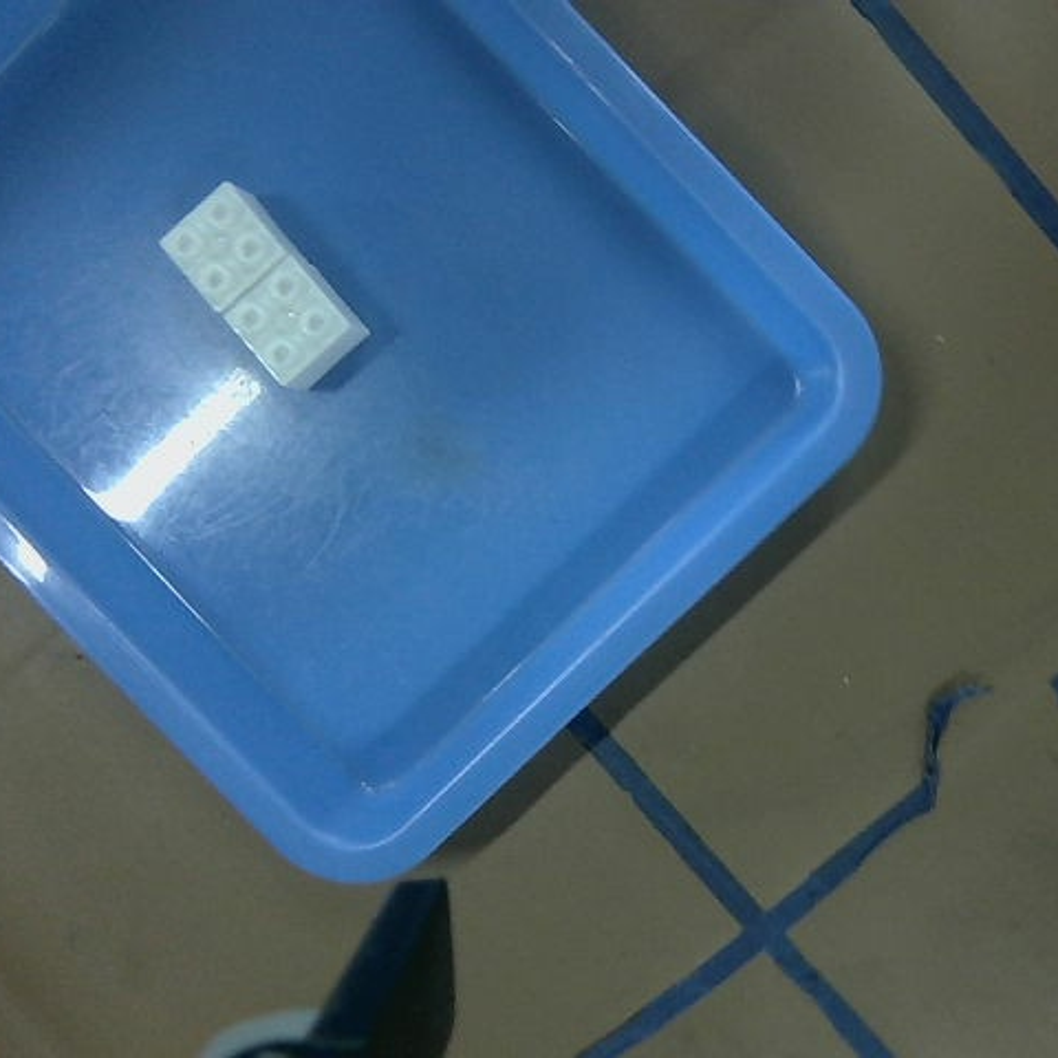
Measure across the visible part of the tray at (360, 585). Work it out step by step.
Real size ≈ 26.2 cm
Opposite edges: (34, 591), (607, 49)
Size in pixels = √((607 - 34)² + (591 - 49)²) = 789 px
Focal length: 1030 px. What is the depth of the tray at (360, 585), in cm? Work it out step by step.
Depth = focal length × real size / size in pixels = 1030 × 26.2 / 789 = 34.2 cm
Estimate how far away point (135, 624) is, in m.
0.356
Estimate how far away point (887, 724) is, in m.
0.363
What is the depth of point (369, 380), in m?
0.367
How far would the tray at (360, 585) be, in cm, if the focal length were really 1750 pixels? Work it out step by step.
Depth = focal length × real size / size in pixels = 1750 × 26.2 / 789 = 58.1 cm
